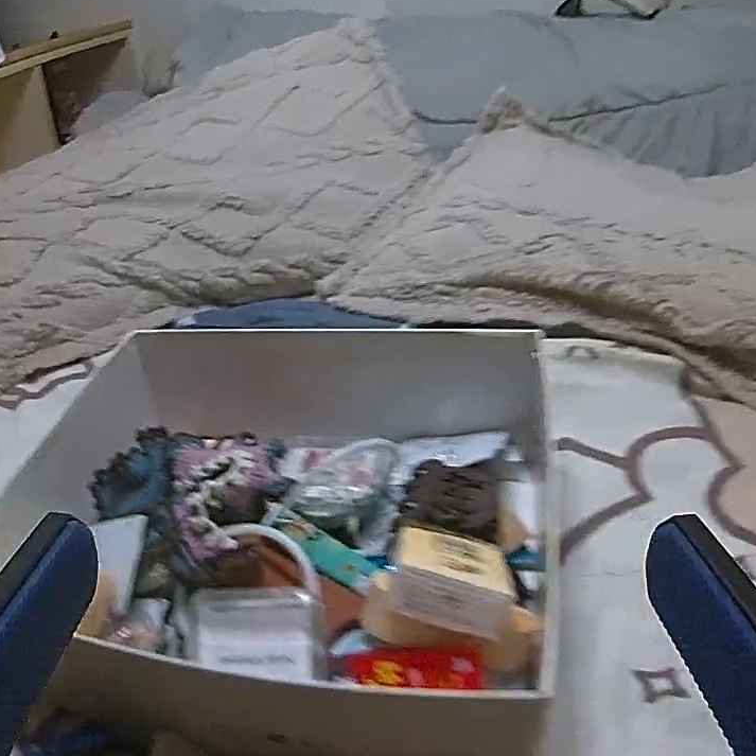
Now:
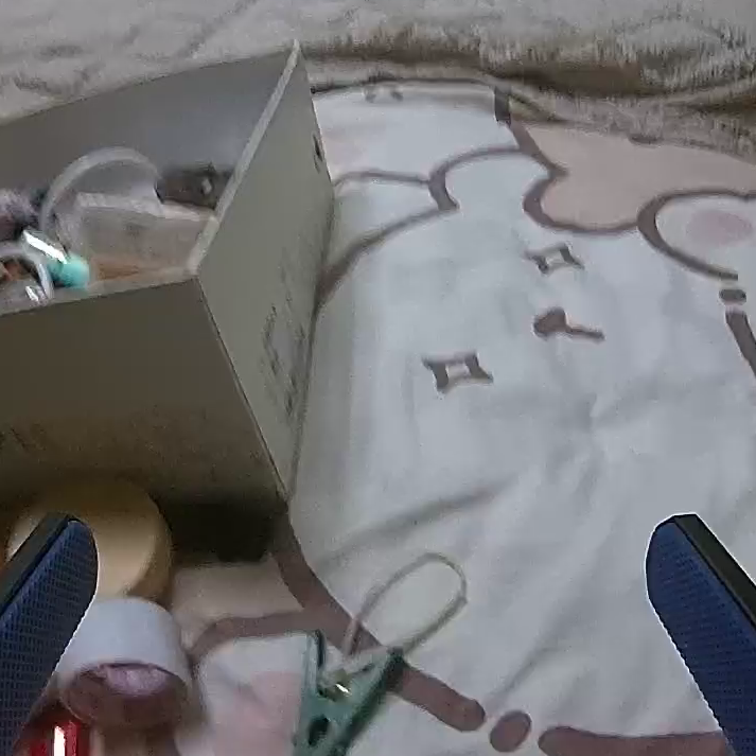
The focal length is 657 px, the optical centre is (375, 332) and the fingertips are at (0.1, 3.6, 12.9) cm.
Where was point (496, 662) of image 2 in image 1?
out of view
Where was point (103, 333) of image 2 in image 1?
[442, 711]
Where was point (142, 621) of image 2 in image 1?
out of view
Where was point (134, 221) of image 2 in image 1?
[452, 589]
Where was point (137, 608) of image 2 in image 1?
out of view
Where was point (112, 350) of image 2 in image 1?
[435, 719]
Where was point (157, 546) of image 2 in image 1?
out of view
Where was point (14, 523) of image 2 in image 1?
out of view
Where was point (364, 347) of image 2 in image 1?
[582, 651]
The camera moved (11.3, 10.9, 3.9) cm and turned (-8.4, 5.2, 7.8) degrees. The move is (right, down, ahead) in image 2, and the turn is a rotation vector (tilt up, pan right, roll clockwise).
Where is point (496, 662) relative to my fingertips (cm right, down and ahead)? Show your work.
In image 1: out of view, so can't triangulate
Depth by eye: about 18.8 cm
Right of the camera: about 3.9 cm
Down from the camera: about 10.5 cm
From the fingertips = (right, down, depth) - fingertips = (3.9, 10.5, 18.8) - (0.1, 3.6, 12.9) = (3.8, 6.9, 5.9) cm
Is that point where the fingertips would close? no
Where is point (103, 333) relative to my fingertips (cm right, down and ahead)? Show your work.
In image 1: (442, 711)
Lens distortion: too large to triangulate
Depth by eye: about 20.3 cm
Right of the camera: about -8.9 cm
Down from the camera: about 0.0 cm
From the fingertips = (right, down, depth) - fingertips = (-8.9, 0.0, 20.3) - (0.1, 3.6, 12.9) = (-9.0, -3.6, 7.4) cm
Is that point where the fingertips would close? no
